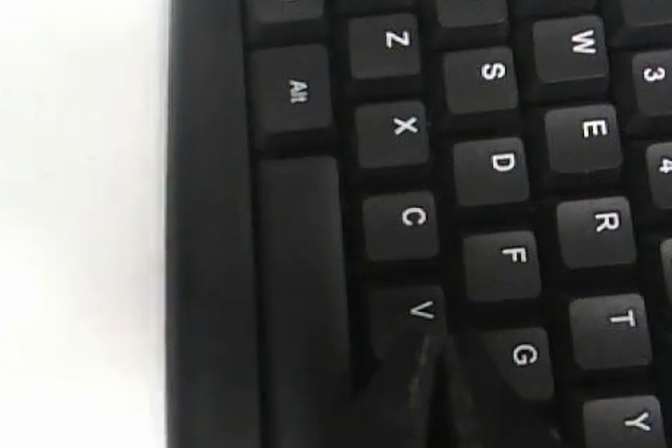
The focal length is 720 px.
In the wrist cam, what up/down offset separates the end effector's pointing axis from the keyboard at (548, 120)? In millimetres, please. A rough figure will do. Return JSON. Use signs: + is up.
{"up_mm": 42}
